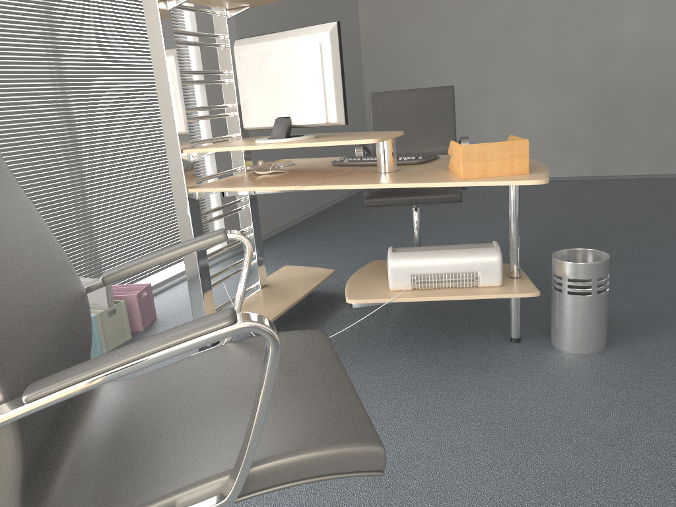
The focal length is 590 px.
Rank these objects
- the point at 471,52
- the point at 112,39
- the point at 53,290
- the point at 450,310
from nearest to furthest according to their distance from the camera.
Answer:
the point at 53,290 < the point at 450,310 < the point at 112,39 < the point at 471,52

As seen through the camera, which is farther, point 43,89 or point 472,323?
point 43,89

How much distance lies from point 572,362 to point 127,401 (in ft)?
5.51

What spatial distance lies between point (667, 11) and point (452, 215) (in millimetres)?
2861

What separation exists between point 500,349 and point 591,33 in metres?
4.53

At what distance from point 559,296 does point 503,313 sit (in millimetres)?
490

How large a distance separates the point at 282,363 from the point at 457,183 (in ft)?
3.47

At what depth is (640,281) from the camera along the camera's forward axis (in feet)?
9.80

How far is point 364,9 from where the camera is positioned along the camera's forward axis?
6.43 metres

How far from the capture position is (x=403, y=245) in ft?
13.4

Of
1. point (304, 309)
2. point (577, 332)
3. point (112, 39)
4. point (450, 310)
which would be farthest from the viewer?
point (112, 39)

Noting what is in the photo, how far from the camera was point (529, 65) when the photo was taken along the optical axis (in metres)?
5.95

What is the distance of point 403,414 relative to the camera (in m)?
1.95

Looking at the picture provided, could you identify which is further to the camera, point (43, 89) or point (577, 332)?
point (43, 89)

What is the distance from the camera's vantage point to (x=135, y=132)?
3.42m

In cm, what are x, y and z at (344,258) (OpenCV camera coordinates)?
(4, 3, 390)

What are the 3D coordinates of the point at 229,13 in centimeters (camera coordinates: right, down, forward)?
(-49, -107, 262)

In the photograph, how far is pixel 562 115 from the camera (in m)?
5.97

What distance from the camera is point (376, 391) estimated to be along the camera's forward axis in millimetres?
2121

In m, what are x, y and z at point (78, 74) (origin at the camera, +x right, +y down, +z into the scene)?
(-1.35, -0.93, 3.03)

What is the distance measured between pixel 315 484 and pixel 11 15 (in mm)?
2476

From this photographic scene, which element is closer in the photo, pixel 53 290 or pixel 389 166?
pixel 53 290

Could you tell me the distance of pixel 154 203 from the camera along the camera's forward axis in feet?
11.8
